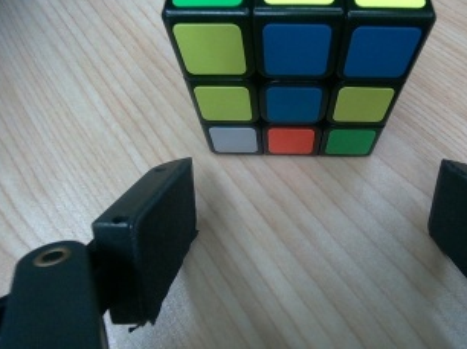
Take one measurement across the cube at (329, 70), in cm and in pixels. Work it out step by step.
Real size ≈ 5.3 cm
Edge pixels: (182, 70), (411, 70)
Size in pixels = 411 - 182 = 229 px
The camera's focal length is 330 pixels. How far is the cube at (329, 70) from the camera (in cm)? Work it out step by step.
Depth = focal length * real size / size in pixels = 330 * 5.3 / 229 = 7.6 cm
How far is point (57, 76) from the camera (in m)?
0.13
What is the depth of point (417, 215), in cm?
10.4
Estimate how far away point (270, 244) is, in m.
0.10
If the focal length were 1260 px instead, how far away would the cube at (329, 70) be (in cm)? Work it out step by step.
Depth = focal length * real size / size in pixels = 1260 * 5.3 / 229 = 29.2 cm
